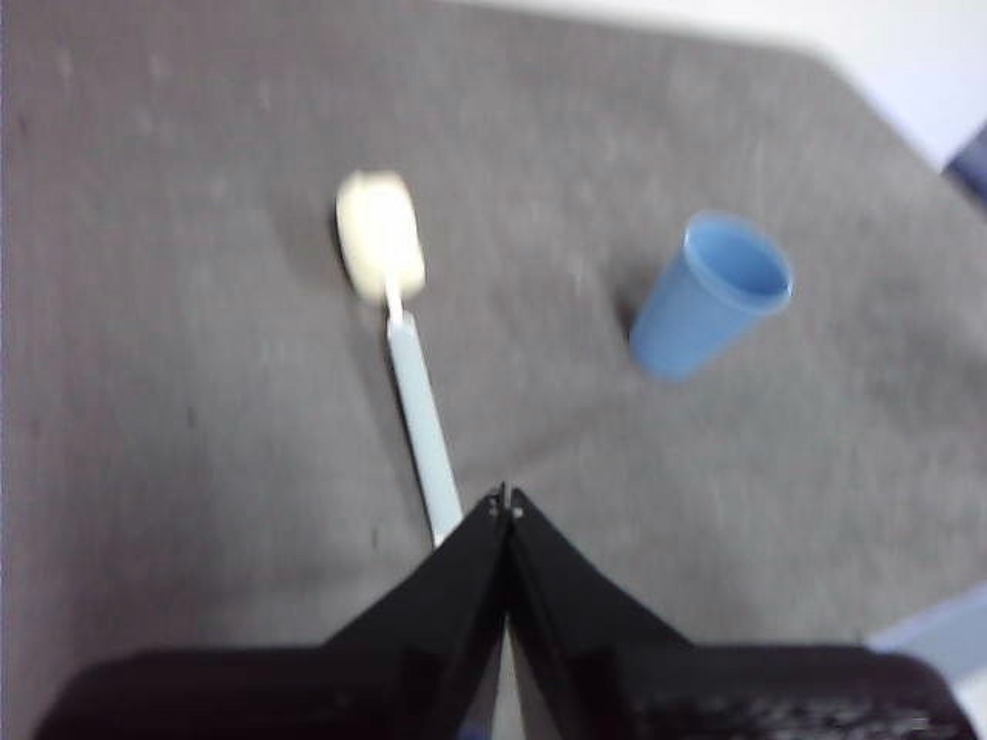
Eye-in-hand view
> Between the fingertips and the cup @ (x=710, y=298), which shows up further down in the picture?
The fingertips are further down in the picture.
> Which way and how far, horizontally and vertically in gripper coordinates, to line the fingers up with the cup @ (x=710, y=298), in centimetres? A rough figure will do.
In the gripper's frame, pointing the fingers straight at the cup @ (x=710, y=298) calls for a shift of 13cm right and 4cm down.
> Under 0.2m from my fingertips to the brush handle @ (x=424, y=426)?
No
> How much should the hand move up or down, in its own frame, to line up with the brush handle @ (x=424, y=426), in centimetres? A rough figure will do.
For the arm to point straight at the brush handle @ (x=424, y=426), its up/down shift in the gripper's frame is 11cm down.
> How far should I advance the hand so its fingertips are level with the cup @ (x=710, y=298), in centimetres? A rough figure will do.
Moving straight along its axis, the tool tip reaches the level of the cup @ (x=710, y=298) after 33cm.
